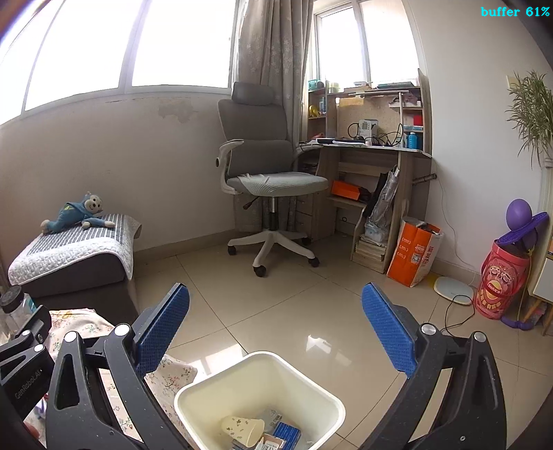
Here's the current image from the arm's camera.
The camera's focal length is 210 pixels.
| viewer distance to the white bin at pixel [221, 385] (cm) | 30.8 |
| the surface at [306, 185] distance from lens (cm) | 104.8 |
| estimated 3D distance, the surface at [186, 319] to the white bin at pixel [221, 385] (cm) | 54.0 |
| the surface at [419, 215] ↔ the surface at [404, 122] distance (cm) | 60.0 |
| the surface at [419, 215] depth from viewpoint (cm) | 112.7 |
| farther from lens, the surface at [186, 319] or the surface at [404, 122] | surface at [404, 122] |
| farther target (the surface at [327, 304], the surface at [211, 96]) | surface at [211, 96] |
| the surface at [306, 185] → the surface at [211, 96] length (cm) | 87.3 |
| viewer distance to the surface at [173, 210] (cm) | 123.6 |
